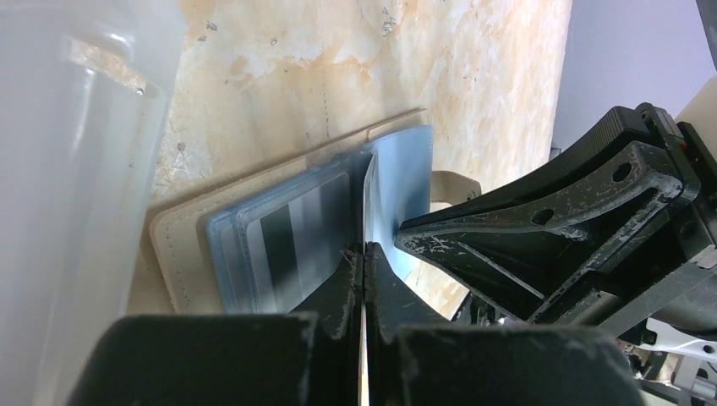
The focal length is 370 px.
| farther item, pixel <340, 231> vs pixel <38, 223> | Pixel <340, 231> |
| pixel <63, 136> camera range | 80 mm |
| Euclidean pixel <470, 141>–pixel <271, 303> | 211 mm |
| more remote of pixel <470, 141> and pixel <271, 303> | Pixel <470, 141> |
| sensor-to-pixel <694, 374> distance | 786 mm |
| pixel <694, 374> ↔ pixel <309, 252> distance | 1039 mm |
